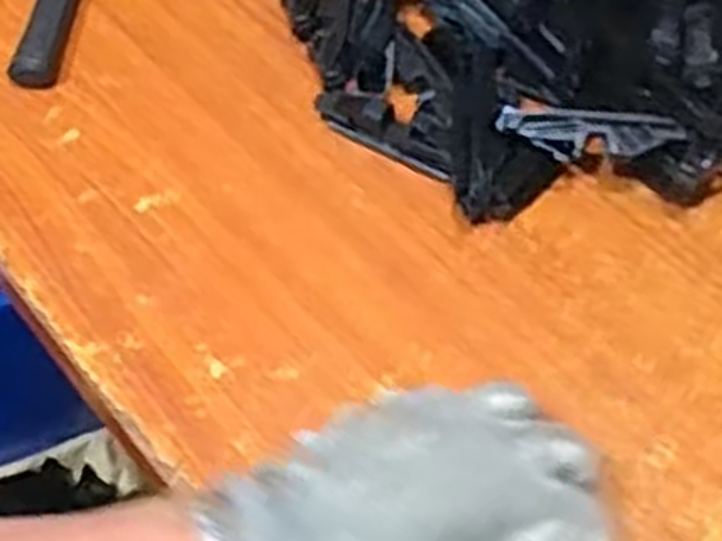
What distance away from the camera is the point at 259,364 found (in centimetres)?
47.4

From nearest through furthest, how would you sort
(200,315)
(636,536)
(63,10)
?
1. (636,536)
2. (200,315)
3. (63,10)

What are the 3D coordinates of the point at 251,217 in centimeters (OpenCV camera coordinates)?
(-4.8, -2.3, 51.7)

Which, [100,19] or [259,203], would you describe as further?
[100,19]

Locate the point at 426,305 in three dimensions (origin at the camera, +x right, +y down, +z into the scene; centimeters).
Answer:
(2.6, 1.4, 49.3)

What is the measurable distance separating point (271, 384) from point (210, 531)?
0.119 meters

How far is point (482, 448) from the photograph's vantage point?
0.371 m

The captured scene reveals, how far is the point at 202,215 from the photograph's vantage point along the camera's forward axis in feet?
1.694

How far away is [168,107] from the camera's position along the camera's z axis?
0.553m

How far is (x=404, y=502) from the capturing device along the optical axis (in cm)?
35.1

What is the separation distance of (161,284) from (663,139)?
219mm

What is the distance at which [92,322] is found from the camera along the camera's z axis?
0.482m

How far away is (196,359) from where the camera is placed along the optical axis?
473 millimetres

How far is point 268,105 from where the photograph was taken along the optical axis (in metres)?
0.553

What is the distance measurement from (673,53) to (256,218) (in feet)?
0.615

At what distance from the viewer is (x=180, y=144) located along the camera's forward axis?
53.9cm

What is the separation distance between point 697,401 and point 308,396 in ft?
0.485

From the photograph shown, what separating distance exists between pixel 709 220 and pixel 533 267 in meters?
0.081

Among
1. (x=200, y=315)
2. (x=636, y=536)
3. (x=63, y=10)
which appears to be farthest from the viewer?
(x=63, y=10)

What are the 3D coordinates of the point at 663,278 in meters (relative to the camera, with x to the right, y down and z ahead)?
(0.123, 0.002, 0.504)

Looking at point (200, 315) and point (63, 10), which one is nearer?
point (200, 315)

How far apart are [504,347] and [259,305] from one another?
10.0cm
